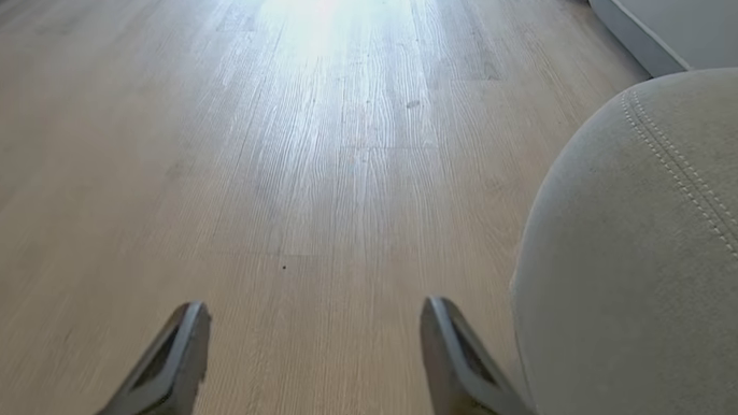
**Question:** For this image, determine the depth of the surface at (227, 89). In meters, please. Reply in plain English.
**Answer:** From where the picture was taken, the surface at (227, 89) is about 1.154 meters away.

**Question:** Please tell me the depth of the surface at (294, 8) as seen from the camera. In meters, please. Reply in plain English.
**Answer:** In camera coordinates, the surface at (294, 8) has a depth of 1.575 meters.

**Question:** Which sits closer to the camera, the surface at (218, 226) or the surface at (650, 253), in this frame? Reply in plain English.
**Answer:** Depth-wise, of the surface at (218, 226) and the surface at (650, 253), the nearer is the surface at (650, 253).

**Question:** Of the two, the surface at (692, 208) and the surface at (210, 276), which is closest to the camera? Reply in plain English.
**Answer:** When the surface at (692, 208) and the surface at (210, 276) are compared by distance to the camera, the closer is the surface at (692, 208).

**Question:** Determine the distance from the surface at (294, 8) to the surface at (210, 276). In meters, please. Reply in plain English.
**Answer:** The direct distance between the surface at (294, 8) and the surface at (210, 276) works out to 1.105 meters.

**Question:** Estimate the camera's range to the surface at (595, 213). In meters, please. Reply in plain English.
**Answer:** As far as I can tell, the surface at (595, 213) is 0.384 meters from the camera.

